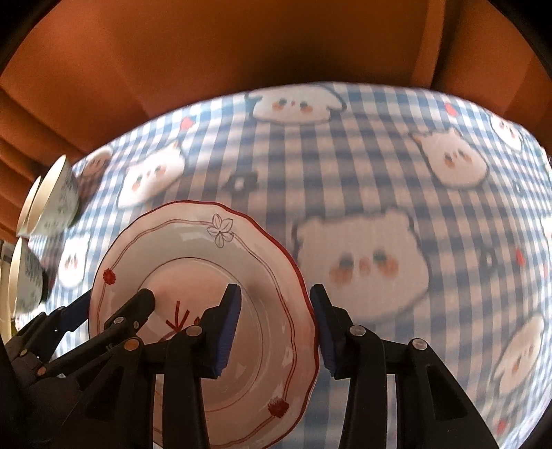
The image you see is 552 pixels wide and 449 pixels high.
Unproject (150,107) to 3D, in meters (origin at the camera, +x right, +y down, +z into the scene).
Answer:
(-0.179, -0.186, 0.226)

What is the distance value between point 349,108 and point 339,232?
145 mm

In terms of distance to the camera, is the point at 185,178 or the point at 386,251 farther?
the point at 185,178

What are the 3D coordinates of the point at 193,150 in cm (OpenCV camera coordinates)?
(-8.7, -9.3, 20.3)

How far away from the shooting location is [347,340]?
7.3 cm

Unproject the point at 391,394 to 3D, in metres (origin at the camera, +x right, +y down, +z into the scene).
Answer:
(0.078, 0.104, 0.096)

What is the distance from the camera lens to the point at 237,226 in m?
0.125

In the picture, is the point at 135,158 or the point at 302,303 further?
the point at 135,158

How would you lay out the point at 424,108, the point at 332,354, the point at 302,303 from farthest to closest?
the point at 424,108, the point at 302,303, the point at 332,354

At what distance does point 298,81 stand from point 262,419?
317 mm

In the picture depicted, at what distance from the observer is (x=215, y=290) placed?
0.134m

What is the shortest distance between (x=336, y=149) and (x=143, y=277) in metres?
0.193

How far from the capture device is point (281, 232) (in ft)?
0.501

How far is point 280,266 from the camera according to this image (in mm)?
111

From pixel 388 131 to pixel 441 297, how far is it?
0.529 feet

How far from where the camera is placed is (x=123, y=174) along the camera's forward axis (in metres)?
0.217

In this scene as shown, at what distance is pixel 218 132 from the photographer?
20.6cm

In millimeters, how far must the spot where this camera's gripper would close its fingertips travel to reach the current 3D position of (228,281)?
32

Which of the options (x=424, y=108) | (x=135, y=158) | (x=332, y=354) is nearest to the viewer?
(x=332, y=354)

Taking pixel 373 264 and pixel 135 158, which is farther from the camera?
pixel 135 158

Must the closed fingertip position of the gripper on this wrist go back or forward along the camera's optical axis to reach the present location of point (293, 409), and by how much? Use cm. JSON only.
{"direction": "back", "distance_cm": 5.1}

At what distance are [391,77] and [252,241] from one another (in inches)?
10.09

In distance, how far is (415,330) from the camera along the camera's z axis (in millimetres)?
111

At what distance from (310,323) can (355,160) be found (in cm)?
13.8

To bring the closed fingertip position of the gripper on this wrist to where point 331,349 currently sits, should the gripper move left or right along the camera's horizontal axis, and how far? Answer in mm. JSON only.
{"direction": "right", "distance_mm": 21}

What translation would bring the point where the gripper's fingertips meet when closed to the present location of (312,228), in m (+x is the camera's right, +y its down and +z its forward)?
(0.026, -0.043, 0.021)

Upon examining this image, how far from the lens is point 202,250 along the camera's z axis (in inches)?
5.35
